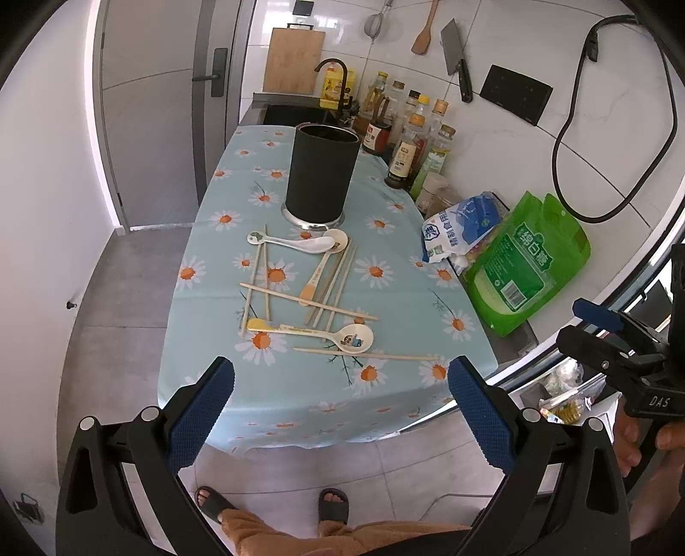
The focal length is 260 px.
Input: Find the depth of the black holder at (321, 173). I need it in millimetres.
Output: Approximately 377 mm
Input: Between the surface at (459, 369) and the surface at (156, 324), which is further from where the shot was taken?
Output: The surface at (156, 324)
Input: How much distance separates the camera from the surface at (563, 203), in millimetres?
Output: Approximately 247 mm
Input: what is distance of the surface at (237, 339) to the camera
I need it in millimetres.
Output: Approximately 294 mm
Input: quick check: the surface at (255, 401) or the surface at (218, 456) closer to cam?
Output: The surface at (255, 401)
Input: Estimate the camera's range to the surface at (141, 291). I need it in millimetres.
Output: Approximately 1195 mm
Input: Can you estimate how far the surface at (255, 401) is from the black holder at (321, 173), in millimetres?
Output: Approximately 327 mm
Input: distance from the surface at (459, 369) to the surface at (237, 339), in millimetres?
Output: Approximately 263 mm
